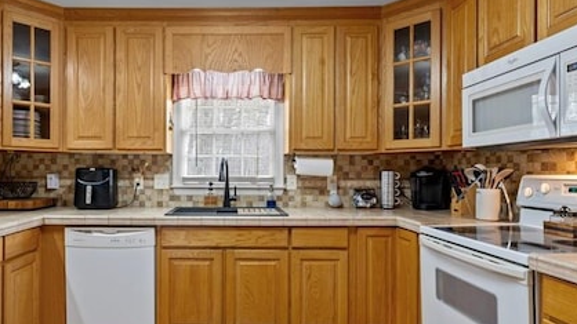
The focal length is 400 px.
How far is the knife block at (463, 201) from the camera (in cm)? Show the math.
Endpoints: (472, 185), (472, 218)
True span ≈ 20.7 cm
Apparent span = 218 - 185 = 33 px
Distance = focal length × true span / apparent span = 400 × 20.7 / 33 = 250.9 cm
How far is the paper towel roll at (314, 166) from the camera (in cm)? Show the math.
Endpoints: (293, 166), (334, 167)
True span ≈ 30.3 cm
Apparent span = √((334 - 293)² + (167 - 166)²) = 41 px
Distance = focal length × true span / apparent span = 400 × 30.3 / 41 = 295.6 cm
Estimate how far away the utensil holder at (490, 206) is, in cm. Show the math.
Endpoints: (488, 188), (488, 221)
True span ≈ 18.7 cm
Apparent span = 221 - 188 = 33 px
Distance = focal length × true span / apparent span = 400 × 18.7 / 33 = 226.7 cm
